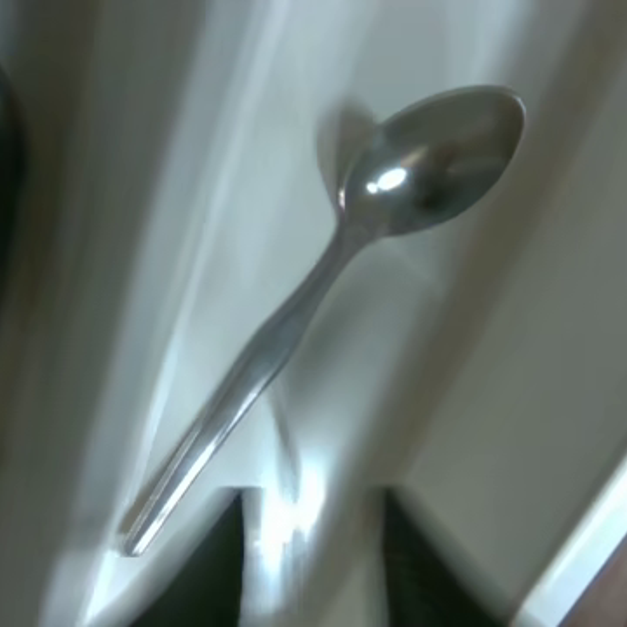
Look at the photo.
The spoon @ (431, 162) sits 4.6 inches from the camera.
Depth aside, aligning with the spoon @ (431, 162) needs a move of 0.9 inches right and 1.9 inches up.
